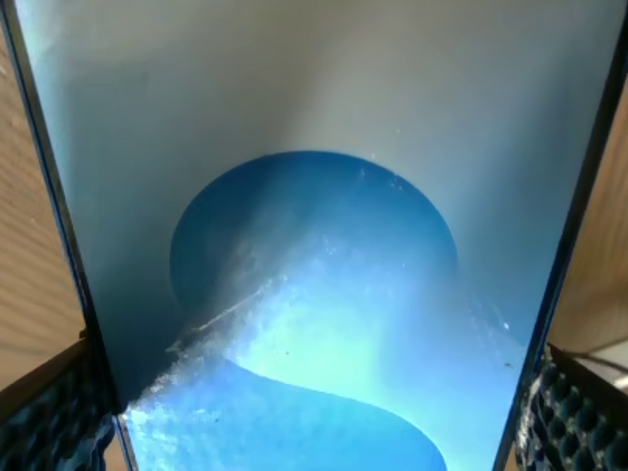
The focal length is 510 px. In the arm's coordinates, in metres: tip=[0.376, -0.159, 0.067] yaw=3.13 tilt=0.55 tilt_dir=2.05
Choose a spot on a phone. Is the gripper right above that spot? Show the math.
Phone: pixel (322, 87)
Where the gripper would land: (313, 370)
Offset right in the image: about 0.006 m
Offset up in the image: about 0.052 m
Image right, in the arm's axes = (cos(yaw), sin(yaw)) = (cos(3.13), sin(3.13)) = (-1.000, 0.012)
Image up, in the arm's axes = (-sin(yaw), cos(yaw)) = (-0.012, -1.000)
Move = offset right * image right + offset up * image up = 0.006 * (-1.000, 0.012) + 0.052 * (-0.012, -1.000) = (-0.007, -0.052) m
Goal = tip + move = (0.376, -0.159) + (-0.007, -0.052) = (0.369, -0.211) m
Distance to move = sqrt((-0.007)^2 + (-0.052)^2) = 0.052 m
Lined up (within 0.02 m)? 0.052 >= 0.02, so no
